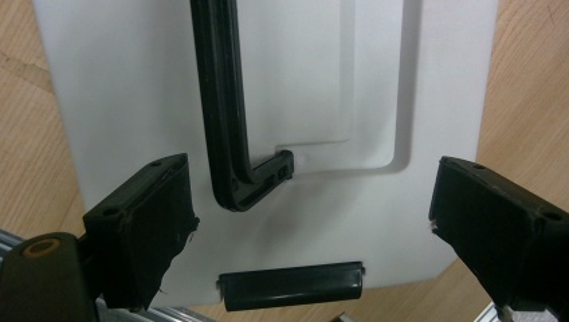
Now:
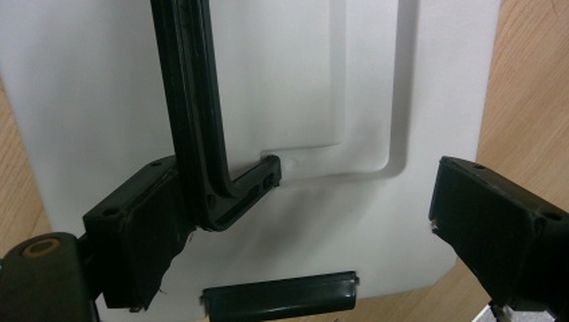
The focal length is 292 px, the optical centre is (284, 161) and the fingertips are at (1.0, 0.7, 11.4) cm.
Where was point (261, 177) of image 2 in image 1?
[277, 168]
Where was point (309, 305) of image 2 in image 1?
[318, 293]
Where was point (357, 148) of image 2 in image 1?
[364, 145]
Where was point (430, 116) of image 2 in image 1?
[432, 117]
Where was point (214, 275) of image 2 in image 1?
[230, 261]
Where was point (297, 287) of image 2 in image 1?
[307, 275]
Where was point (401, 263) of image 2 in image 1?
[405, 255]
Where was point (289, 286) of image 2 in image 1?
[299, 274]
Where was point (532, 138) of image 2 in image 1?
[532, 140]
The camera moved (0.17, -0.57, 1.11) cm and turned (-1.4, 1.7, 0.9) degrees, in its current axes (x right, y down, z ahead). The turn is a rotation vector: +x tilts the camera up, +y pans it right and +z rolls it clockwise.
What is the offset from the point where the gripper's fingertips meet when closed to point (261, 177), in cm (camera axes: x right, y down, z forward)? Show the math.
Match in image 1: (277, 168)
Lens distortion: small
Corrected for the turn = (277, 168) rotated by (1.4, -1.7, -0.9) degrees = (268, 161)
Parallax in y = 161 − 177 = -16 px
Pixels from centre = 161 − 161 = 0 px
Depth = (focal length × move down − pixels from centre × move ahead) ÷ parallax = (292 × (-0.57) − 0 × 1.11) ÷ (-16) = (-166.44 − 0) ÷ (-16) = -166.44 ÷ (-16) = 10.4 cm
Right of the camera = (x − centre x) × depth ÷ focal length = (261 − 284) × 10.4 ÷ 292 = -0.8 cm
Down from the camera = (y − centre y) × depth ÷ focal length = (177 − 161) × 10.4 ÷ 292 = 0.6 cm
From the fingertips = (right, down, depth) − fingertips = (-0.8, 0.6, 10.4) − (1.0, 0.7, 11.4) = (-1.8, -0.1, -1.0) cm
If I closed now, would that point be between the fingertips? yes
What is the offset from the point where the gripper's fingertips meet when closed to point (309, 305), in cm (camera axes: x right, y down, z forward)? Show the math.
Match in image 1: (318, 293)
Lens distortion: small
Corrected for the turn = (318, 293) rotated by (1.4, -1.7, -0.9) degrees = (311, 284)
Parallax in y = 284 − 305 = -21 px
Pixels from centre = 284 − 161 = 123 px
Depth = (focal length × move down − pixels from centre × move ahead) ÷ parallax = (292 × (-0.57) − 123 × 1.11) ÷ (-21) = (-166.44 − 136.53) ÷ (-21) = -302.97 ÷ (-21) = 14.4 cm
Right of the camera = (x − centre x) × depth ÷ focal length = (309 − 284) × 14.4 ÷ 292 = 1.2 cm
Down from the camera = (y − centre y) × depth ÷ focal length = (305 − 161) × 14.4 ÷ 292 = 7.1 cm
From the fingertips = (right, down, depth) − fingertips = (1.2, 7.1, 14.4) − (1.0, 0.7, 11.4) = (0.2, 6.4, 3.0) cm
If I closed now, would that point be between the fingertips? no
